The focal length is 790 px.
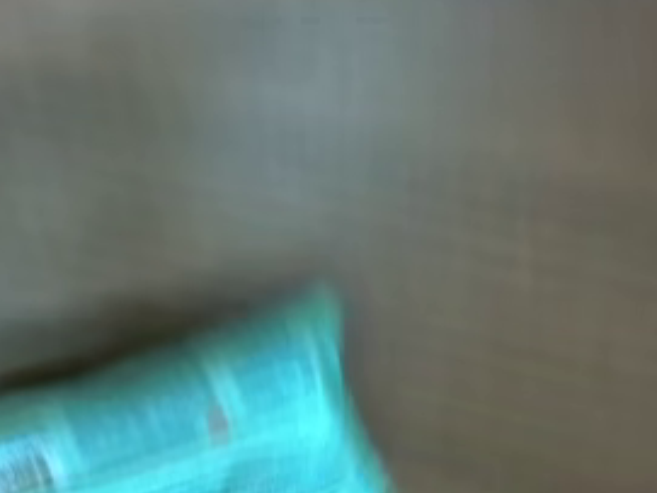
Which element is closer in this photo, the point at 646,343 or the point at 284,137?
the point at 284,137

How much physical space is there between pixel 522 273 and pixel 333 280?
2.42 inches

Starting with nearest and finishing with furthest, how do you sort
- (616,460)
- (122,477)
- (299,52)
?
(122,477), (299,52), (616,460)

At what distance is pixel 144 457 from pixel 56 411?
28mm

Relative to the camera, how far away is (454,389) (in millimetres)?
261

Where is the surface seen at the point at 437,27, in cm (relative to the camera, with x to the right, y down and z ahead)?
(3.1, -6.4, 24.1)

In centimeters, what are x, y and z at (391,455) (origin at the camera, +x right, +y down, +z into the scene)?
(2.0, 6.9, 26.0)

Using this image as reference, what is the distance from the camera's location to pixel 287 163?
0.237 meters

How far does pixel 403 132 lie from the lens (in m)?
0.244

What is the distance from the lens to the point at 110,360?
23.5cm

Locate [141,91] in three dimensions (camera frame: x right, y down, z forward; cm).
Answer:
(-5.4, -4.5, 22.5)

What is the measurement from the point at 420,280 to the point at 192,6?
0.354 ft

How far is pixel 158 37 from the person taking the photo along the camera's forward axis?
0.224 metres

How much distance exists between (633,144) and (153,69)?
0.151 meters

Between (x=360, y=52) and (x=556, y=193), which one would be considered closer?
(x=360, y=52)

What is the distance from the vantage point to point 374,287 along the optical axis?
250 mm

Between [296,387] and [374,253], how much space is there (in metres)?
0.049

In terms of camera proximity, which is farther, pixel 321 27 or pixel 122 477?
pixel 321 27

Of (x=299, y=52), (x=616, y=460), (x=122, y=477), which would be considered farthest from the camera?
(x=616, y=460)

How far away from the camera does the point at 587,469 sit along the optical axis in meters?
0.276

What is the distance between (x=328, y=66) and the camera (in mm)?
236

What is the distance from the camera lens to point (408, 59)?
24.1cm

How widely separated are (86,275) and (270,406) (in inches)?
2.65
